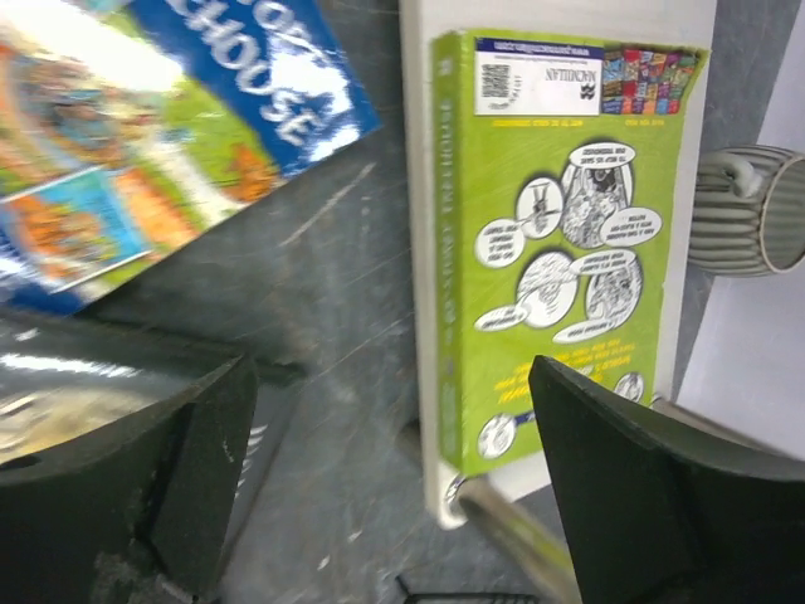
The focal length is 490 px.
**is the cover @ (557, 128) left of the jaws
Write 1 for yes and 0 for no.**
0

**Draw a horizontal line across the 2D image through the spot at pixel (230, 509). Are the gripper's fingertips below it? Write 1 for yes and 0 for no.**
0

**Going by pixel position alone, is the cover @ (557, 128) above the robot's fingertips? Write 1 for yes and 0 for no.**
1

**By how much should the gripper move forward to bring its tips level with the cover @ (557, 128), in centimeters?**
11.3

